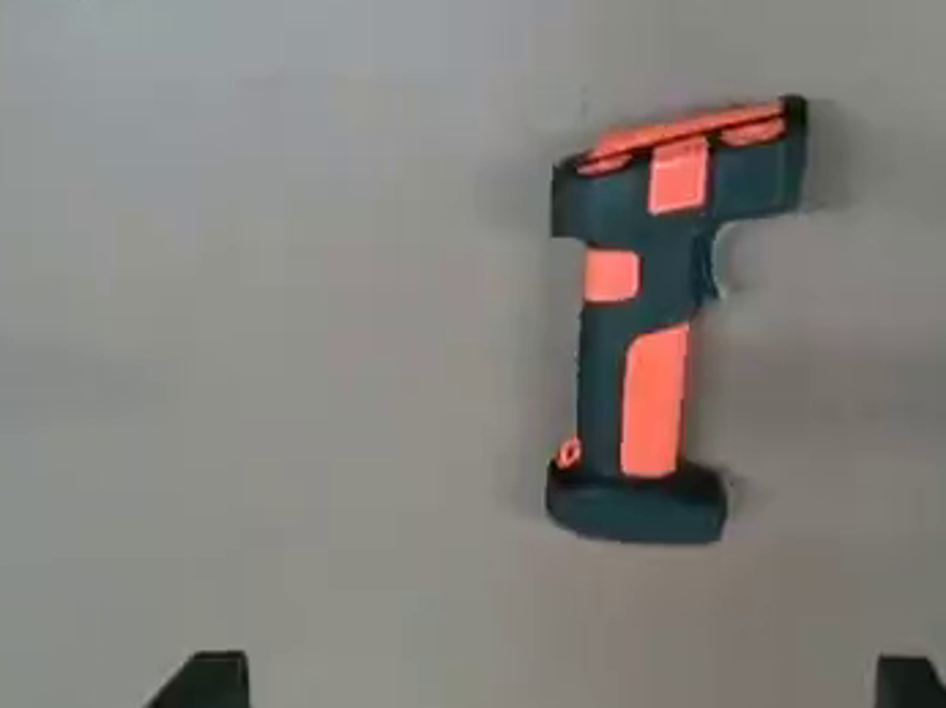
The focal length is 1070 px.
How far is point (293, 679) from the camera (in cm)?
50.5
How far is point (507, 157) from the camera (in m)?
0.449
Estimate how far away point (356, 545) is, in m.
0.490
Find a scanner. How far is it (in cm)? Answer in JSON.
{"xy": [649, 312], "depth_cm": 42.8}
